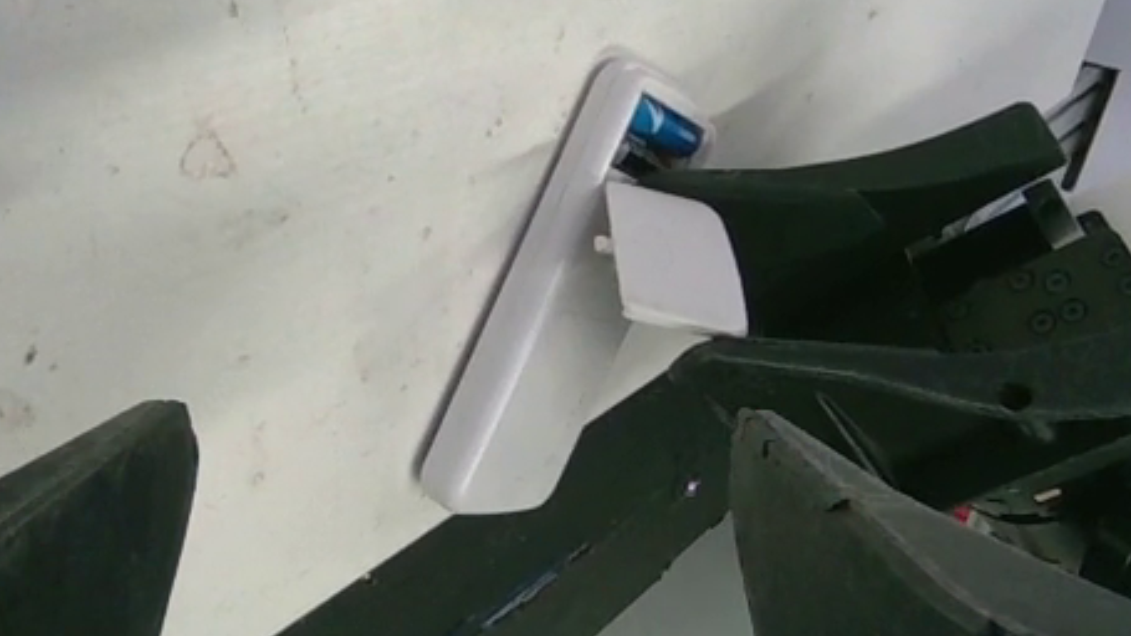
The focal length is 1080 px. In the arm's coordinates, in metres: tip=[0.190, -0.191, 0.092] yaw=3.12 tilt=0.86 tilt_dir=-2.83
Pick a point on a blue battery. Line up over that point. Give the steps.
Blue battery: at (674, 137)
Where the gripper would land: (123, 204)
Error right in the picture ≈ 0.158 m
Error up in the picture ≈ -0.042 m, ignoring height (the point only appears above the landing spot because of the viewpoint)
Picture right, in the arm's axes = (cos(yaw), sin(yaw)) = (cos(3.12), sin(3.12)) = (-1.000, 0.022)
Picture up, in the arm's axes = (-sin(yaw), cos(yaw)) = (-0.022, -1.000)
Move = error right * picture right + error up * picture up = 0.158 * (-1.000, 0.022) + (-0.042) * (-0.022, -1.000) = (-0.157, 0.045) m
Target = tip + move = (0.190, -0.191) + (-0.157, 0.045) = (0.033, -0.146) m
Distance to move = sqrt((-0.157)^2 + 0.045^2) = 0.163 m
Lined up before moving (within 0.02 m)? 0.163 >= 0.02, so no
